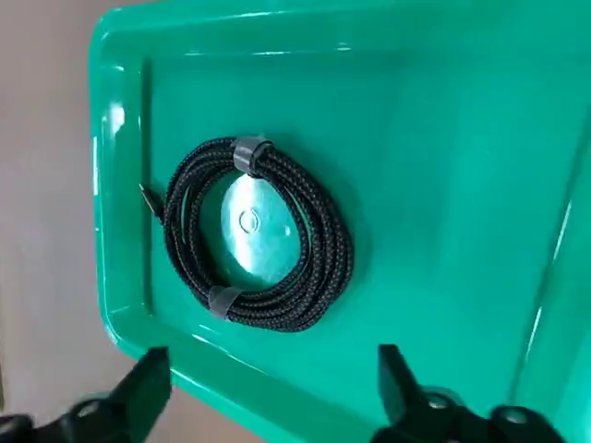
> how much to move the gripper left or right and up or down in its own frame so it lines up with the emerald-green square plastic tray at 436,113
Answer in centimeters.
Right by 7.7 centimeters, up by 10.6 centimeters
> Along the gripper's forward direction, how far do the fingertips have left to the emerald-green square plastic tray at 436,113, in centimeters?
About 3.2 centimeters
